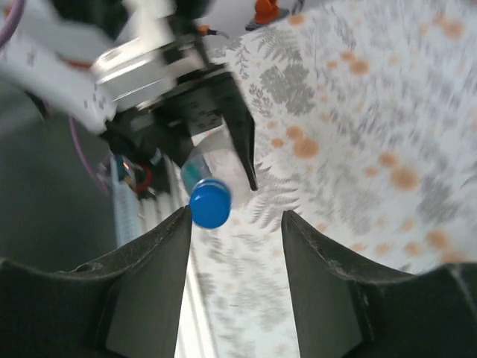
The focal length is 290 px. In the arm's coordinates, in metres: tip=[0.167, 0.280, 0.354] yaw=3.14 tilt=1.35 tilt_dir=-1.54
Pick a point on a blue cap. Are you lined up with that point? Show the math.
Blue cap: pixel (211, 198)
Going straight down, the gripper lands at: (279, 293)
Error right in the picture ≈ -0.026 m
Error up in the picture ≈ 0.030 m
Picture right, in the arm's axes = (cos(yaw), sin(yaw)) = (cos(3.14), sin(3.14)) = (-1.000, 0.002)
Picture up, in the arm's axes = (-sin(yaw), cos(yaw)) = (-0.002, -1.000)
Move = error right * picture right + error up * picture up = -0.026 * (-1.000, 0.002) + 0.030 * (-0.002, -1.000) = (0.026, -0.030) m
Target = tip + move = (0.167, 0.280) + (0.026, -0.030) = (0.193, 0.250) m
Length of the move = sqrt(0.026^2 + (-0.030)^2) = 0.040 m
Lined up (within 0.02 m)? 0.040 >= 0.02, so no
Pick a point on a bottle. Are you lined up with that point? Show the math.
Bottle: pixel (214, 178)
Going straight down, the gripper lands at: (279, 293)
Error right in the picture ≈ -0.029 m
Error up in the picture ≈ 0.054 m
Picture right, in the arm's axes = (cos(yaw), sin(yaw)) = (cos(3.14), sin(3.14)) = (-1.000, 0.002)
Picture up, in the arm's axes = (-sin(yaw), cos(yaw)) = (-0.002, -1.000)
Move = error right * picture right + error up * picture up = -0.029 * (-1.000, 0.002) + 0.054 * (-0.002, -1.000) = (0.029, -0.054) m
Target = tip + move = (0.167, 0.280) + (0.029, -0.054) = (0.196, 0.226) m
Length of the move = sqrt(0.029^2 + (-0.054)^2) = 0.061 m
Lined up (within 0.02 m)? 0.061 >= 0.02, so no
